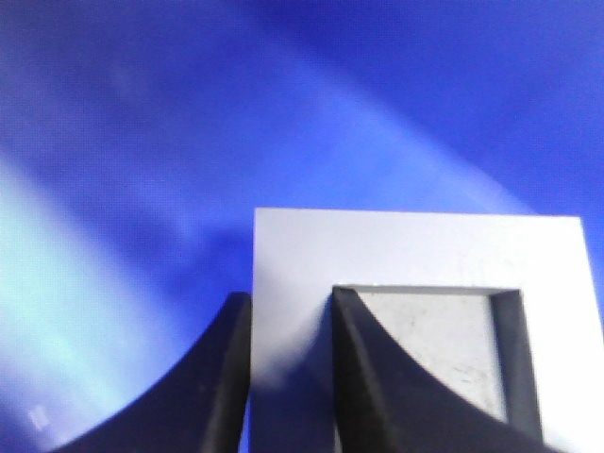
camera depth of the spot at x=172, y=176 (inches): 10
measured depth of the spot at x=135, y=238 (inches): 9
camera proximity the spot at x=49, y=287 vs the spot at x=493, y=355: spot at x=493, y=355
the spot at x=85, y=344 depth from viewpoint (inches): 8
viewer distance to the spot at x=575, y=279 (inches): 5
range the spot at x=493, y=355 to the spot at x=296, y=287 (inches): 2
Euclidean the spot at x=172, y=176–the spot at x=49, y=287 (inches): 3
